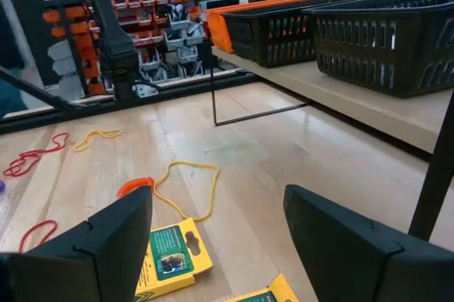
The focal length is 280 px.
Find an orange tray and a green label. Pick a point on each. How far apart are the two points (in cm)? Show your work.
Orange tray: at (215, 18), depth ≈ 38.8 cm
Green label: at (168, 249), depth ≈ 28.0 cm
Offset across the image ≈ 28.8 cm
Depth offset = 38.8 - 28.0 = 10.8 cm
Distance = √(offset across the image² + depth offset²) = √(28.8² + 10.8²) = 30.8 cm
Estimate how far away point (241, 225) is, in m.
0.308
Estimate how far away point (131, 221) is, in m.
0.080
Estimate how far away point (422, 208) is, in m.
0.153
